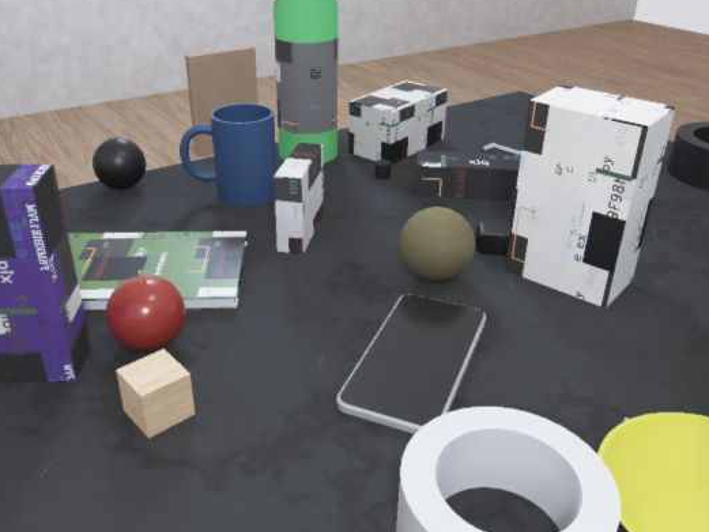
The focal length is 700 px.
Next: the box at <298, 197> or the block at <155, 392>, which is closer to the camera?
block
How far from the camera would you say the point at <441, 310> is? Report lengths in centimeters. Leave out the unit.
58.0
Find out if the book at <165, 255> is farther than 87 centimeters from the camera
nope
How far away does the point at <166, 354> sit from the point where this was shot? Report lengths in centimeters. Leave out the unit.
47.8
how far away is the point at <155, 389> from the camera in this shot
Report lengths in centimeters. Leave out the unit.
44.7
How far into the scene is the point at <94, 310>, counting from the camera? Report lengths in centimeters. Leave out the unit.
58.3
